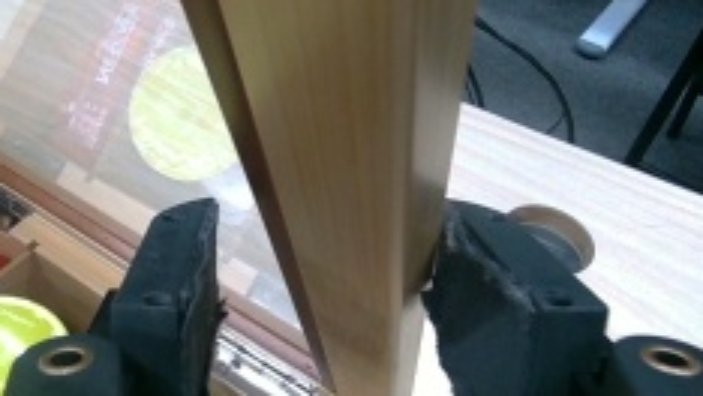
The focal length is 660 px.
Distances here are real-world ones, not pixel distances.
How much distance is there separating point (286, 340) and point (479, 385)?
13.9 cm

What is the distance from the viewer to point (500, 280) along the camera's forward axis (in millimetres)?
82

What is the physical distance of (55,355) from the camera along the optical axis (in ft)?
0.215

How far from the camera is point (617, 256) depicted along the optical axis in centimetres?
36.9

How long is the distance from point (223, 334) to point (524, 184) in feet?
0.777

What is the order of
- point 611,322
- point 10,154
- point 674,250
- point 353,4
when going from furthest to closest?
1. point 674,250
2. point 611,322
3. point 10,154
4. point 353,4

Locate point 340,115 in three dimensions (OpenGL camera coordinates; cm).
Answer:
(-0.1, 0.8, -6.7)

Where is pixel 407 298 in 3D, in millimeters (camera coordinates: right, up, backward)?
(8, -15, -102)

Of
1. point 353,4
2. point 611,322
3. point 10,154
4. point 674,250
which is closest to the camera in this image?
point 353,4

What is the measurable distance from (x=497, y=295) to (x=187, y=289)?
0.037 m

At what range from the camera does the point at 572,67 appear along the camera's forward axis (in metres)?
1.598

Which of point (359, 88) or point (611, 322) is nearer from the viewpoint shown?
point (359, 88)

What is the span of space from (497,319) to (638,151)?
109.3 cm

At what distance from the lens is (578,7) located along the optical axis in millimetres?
1785

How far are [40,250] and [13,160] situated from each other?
0.133 feet

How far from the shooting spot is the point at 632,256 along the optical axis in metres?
0.370

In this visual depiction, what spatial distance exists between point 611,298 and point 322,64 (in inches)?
12.75

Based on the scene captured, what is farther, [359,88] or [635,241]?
[635,241]

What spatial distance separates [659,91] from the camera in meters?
1.563

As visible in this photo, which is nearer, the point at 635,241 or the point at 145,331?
the point at 145,331

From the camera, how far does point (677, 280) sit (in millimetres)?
363

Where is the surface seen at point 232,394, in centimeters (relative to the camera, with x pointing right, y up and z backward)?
(-4.0, -6.5, -21.3)

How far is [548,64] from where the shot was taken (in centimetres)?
159.6
